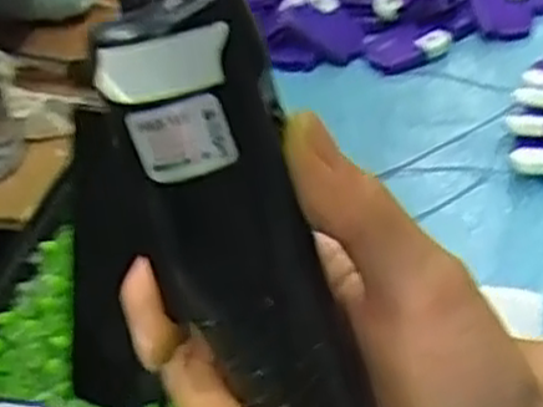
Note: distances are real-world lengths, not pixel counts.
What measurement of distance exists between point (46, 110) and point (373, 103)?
0.838 feet

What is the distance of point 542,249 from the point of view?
0.559m

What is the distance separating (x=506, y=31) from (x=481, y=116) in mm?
147

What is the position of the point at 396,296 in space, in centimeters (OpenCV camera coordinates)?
(3.1, 2.3, 22.3)

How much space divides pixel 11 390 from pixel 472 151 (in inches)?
14.06

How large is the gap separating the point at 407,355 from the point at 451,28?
62.5cm

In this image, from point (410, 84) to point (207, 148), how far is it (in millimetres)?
572

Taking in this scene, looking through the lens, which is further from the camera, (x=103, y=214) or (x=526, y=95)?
(x=526, y=95)

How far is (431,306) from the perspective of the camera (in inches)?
8.82

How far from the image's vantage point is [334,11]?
2.701 ft

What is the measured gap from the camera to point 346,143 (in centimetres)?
68.3

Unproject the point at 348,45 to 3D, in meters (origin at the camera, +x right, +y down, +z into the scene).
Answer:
(0.068, -0.138, 0.805)

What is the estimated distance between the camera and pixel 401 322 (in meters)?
0.226

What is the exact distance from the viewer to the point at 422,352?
0.749 feet

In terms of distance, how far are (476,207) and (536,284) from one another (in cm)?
8.7

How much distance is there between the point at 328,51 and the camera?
31.53 inches

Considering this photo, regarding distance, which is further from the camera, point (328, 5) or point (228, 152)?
point (328, 5)

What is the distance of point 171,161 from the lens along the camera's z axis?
0.203 metres

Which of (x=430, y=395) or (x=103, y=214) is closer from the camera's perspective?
(x=430, y=395)

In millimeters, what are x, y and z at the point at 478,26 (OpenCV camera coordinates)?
(186, -157, 813)

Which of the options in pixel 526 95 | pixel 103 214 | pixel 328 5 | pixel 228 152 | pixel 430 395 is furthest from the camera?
pixel 328 5

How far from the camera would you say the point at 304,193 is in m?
0.215

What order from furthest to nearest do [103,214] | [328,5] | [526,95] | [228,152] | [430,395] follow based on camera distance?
1. [328,5]
2. [526,95]
3. [103,214]
4. [430,395]
5. [228,152]
